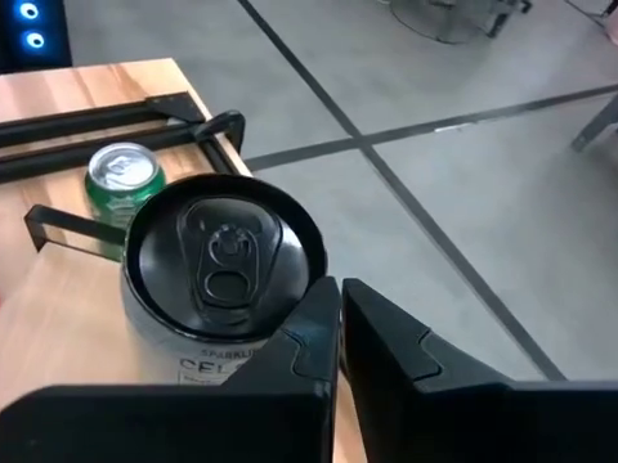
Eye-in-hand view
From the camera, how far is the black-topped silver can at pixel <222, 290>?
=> 11.2 centimeters
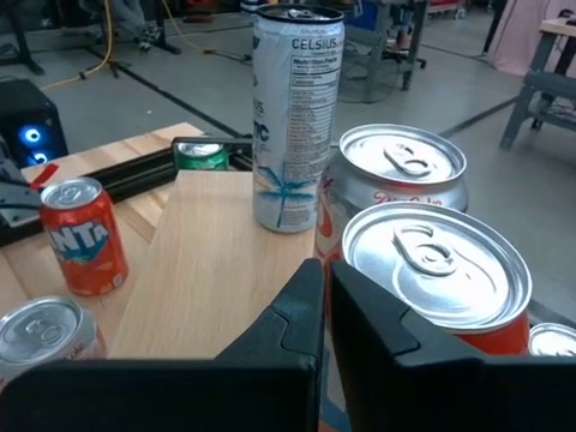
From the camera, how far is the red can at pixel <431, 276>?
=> 11.8 centimeters
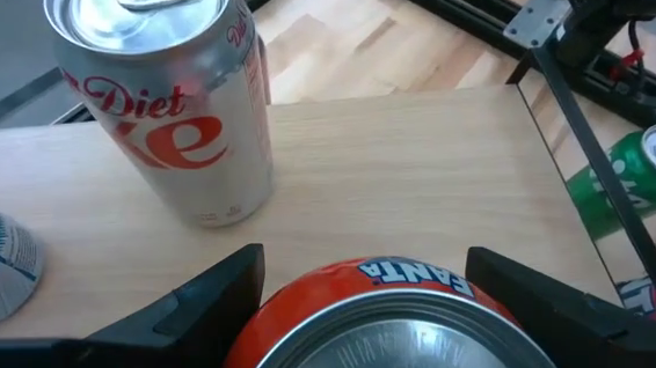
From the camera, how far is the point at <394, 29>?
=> 50.4 centimeters
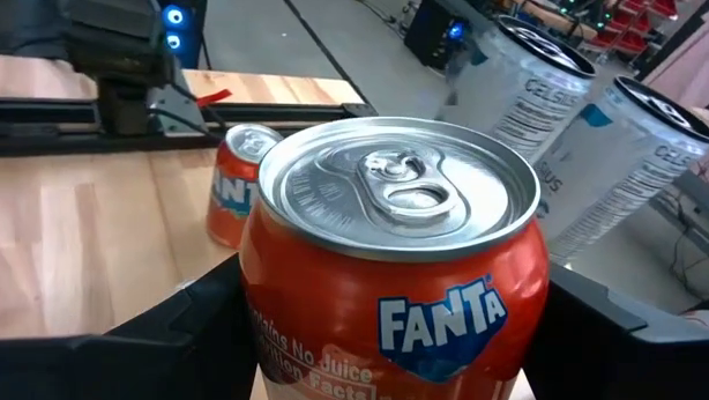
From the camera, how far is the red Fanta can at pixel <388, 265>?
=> 6.3 centimeters
